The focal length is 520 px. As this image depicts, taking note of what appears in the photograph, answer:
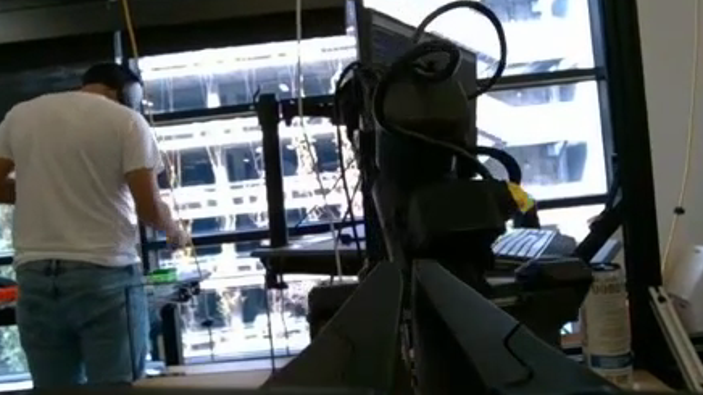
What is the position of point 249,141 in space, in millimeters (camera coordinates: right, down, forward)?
(-645, -356, 3290)

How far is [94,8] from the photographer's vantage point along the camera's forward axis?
3.11 metres

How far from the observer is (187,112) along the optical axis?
3.27 meters

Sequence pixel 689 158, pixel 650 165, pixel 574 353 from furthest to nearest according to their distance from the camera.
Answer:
pixel 689 158 → pixel 574 353 → pixel 650 165

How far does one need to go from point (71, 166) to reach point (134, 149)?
17.7 centimetres

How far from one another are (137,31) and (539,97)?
8.547 feet

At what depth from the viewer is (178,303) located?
2248mm

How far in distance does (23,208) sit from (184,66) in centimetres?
192.9

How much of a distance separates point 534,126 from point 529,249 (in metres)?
2.52

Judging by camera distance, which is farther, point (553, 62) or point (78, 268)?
point (553, 62)

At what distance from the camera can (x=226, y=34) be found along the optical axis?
10.452 feet

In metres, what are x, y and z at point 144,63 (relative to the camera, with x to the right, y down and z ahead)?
(-1.299, -0.840, 3.252)

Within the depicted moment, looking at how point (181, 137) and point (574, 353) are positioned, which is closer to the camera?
point (574, 353)

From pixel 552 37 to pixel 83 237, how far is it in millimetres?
3064

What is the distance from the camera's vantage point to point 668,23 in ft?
9.70

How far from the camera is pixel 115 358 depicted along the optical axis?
1544 millimetres

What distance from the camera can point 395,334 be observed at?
7.2cm

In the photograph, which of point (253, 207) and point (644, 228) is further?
point (253, 207)

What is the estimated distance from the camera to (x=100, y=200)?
1.52 m

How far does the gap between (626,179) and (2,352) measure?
11.454 ft

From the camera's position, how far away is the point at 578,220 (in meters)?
3.48

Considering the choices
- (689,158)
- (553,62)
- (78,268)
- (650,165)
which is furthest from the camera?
(553,62)

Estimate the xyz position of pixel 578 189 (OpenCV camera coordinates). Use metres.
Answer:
(1.515, -0.055, 3.482)
